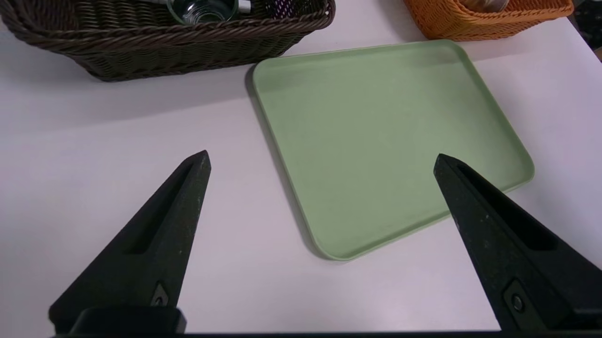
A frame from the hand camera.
[request] What depth does the camera see the spot at (20,288) at? Round it. Say it as you would aloud.
[reply] Twenty-five centimetres
[request] Does the spot at (168,94) appear closer to the camera than the spot at (104,215) in this picture? Answer yes or no.
[reply] No
[request] Give me the range from the camera to the spot at (161,141). Round it. Say it as you would aloud.
[reply] Thirty-three centimetres
[request] Between the spot at (20,288) and the spot at (316,188), how far is it? Round it. Say it as you would aloud.
[reply] Twenty-eight centimetres
